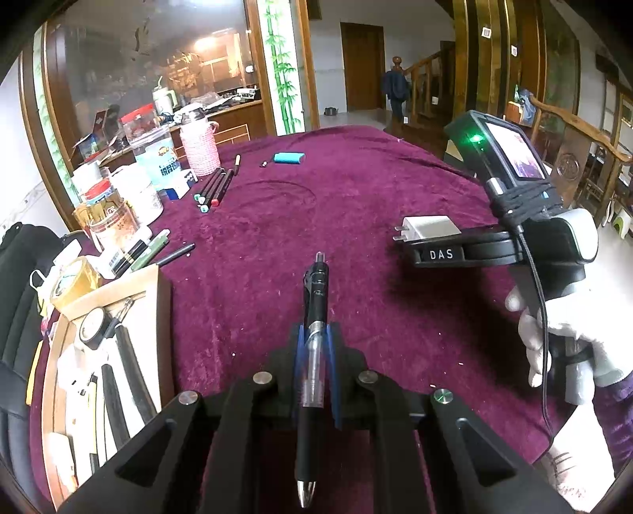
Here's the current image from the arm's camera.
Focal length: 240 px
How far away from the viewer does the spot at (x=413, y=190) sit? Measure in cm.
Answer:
39.1 centimetres.
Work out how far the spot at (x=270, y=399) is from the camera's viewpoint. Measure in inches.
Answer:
2.8 inches.
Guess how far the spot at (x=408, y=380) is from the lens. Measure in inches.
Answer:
7.0 inches.
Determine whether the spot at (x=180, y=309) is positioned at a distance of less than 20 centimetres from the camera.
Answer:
No.
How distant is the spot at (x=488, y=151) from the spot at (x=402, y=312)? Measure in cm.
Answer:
16.6 centimetres.
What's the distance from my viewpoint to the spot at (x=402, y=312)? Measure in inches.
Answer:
8.9 inches.
